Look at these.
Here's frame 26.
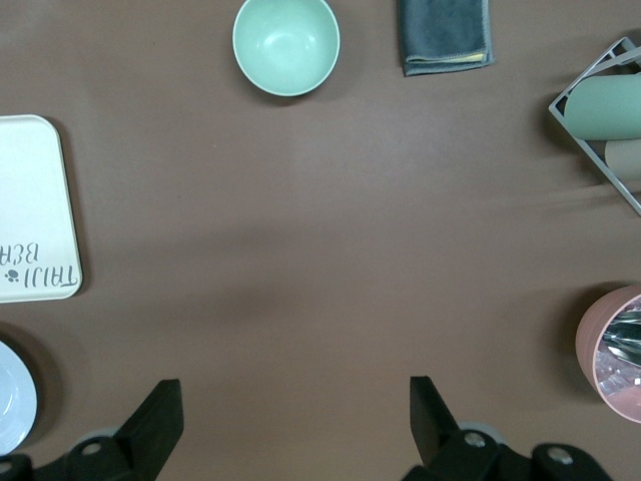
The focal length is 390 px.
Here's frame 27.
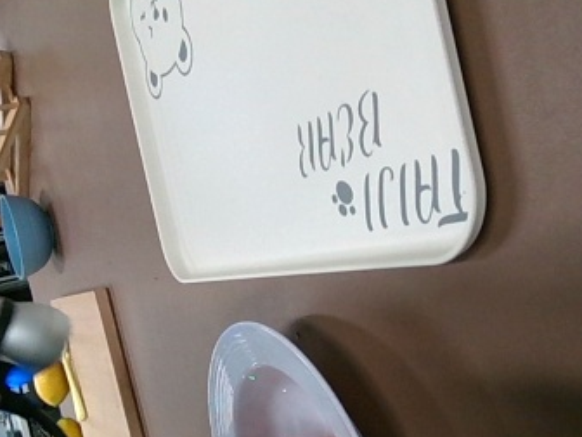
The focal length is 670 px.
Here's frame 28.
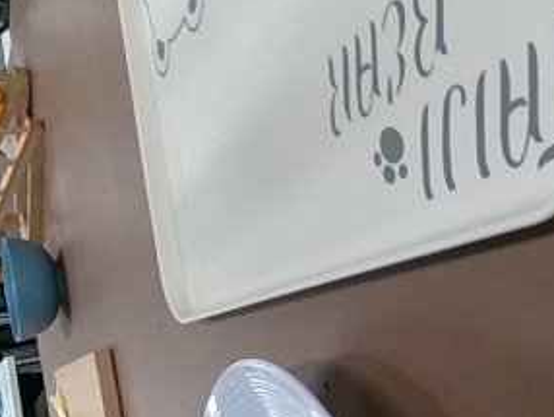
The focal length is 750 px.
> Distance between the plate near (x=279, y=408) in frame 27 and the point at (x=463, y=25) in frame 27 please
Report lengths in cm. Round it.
29 cm
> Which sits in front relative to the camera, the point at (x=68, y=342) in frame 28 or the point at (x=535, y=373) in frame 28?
The point at (x=535, y=373) in frame 28
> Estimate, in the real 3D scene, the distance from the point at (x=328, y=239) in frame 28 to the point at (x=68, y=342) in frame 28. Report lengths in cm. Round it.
76 cm
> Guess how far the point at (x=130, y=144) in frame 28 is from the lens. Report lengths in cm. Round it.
60 cm
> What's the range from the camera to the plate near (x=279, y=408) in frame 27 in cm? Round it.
45 cm
